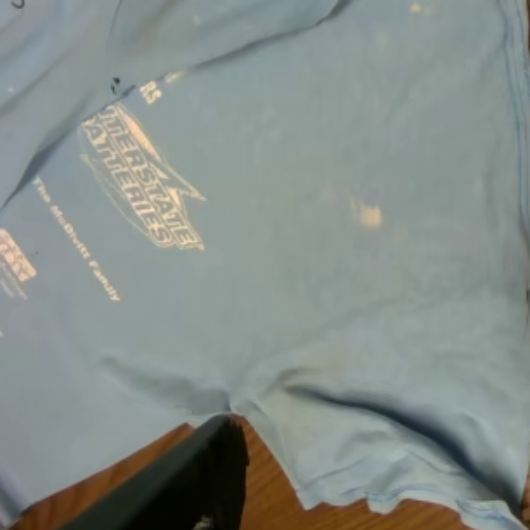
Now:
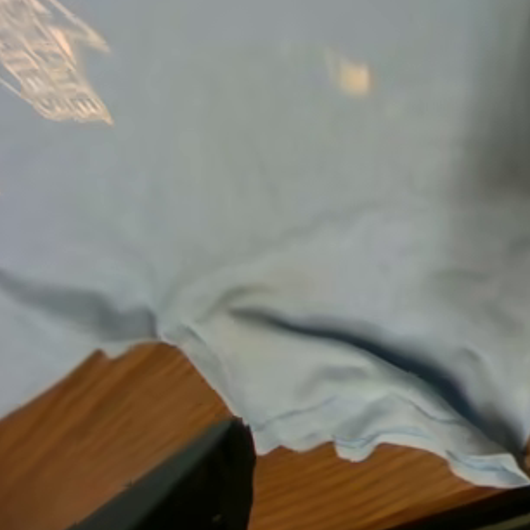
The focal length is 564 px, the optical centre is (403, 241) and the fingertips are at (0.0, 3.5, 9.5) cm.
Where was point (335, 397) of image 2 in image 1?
[365, 457]
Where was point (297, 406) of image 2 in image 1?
[336, 466]
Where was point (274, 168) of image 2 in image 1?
[316, 279]
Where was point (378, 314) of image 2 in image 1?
[397, 388]
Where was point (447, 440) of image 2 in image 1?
[453, 490]
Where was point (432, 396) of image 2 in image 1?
[439, 453]
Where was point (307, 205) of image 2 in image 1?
[340, 305]
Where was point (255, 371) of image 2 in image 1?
[304, 437]
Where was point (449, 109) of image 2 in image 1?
[437, 236]
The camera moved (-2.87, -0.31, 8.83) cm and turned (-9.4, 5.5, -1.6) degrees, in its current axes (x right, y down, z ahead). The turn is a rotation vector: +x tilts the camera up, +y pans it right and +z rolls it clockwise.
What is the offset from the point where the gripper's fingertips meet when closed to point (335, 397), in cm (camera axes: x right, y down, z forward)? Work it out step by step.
Match in image 1: (365, 457)
Lens distortion: small
Corrected for the turn = (365, 457) rotated by (9.4, -5.5, 1.6) degrees = (309, 356)
Parallax in y = 356 - 397 = -41 px
Pixels from centre = 356 - 241 = 115 px
Depth = (focal length * move down - pixels from centre * move ahead) / parallax = (564 * (-0.31) - 115 * 8.83) / (-41) = (-174.84 - 1015.45) / (-41) = -1190.29 / (-41) = 29.0 cm
Right of the camera = (x - centre x) * depth / focal length = (335 - 403) * 29.0 / 564 = -3.5 cm
Down from the camera = (y - centre y) * depth / focal length = (397 - 241) * 29.0 / 564 = 8.0 cm
From the fingertips = (right, down, depth) - fingertips = (-3.5, 8.0, 29.0) - (0.0, 3.5, 9.5) = (-3.5, 4.5, 19.5) cm
Is that point where the fingertips would close? no
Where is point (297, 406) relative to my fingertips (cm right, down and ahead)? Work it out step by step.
Match in image 1: (336, 466)
Lens distortion: small
Corrected for the turn = (336, 466) rotated by (9.4, -5.5, 1.6) degrees = (280, 365)
Parallax in y = 365 - 406 = -41 px
Pixels from centre = 365 - 241 = 124 px
Depth = (focal length * move down - pixels from centre * move ahead) / parallax = (564 * (-0.31) - 124 * 8.83) / (-41) = (-174.84 - 1094.92) / (-41) = -1269.76 / (-41) = 31.0 cm
Right of the camera = (x - centre x) * depth / focal length = (297 - 403) * 31.0 / 564 = -5.8 cm
Down from the camera = (y - centre y) * depth / focal length = (406 - 241) * 31.0 / 564 = 9.1 cm
From the fingertips = (right, down, depth) - fingertips = (-5.8, 9.1, 31.0) - (0.0, 3.5, 9.5) = (-5.8, 5.6, 21.5) cm
Is that point where the fingertips would close? no
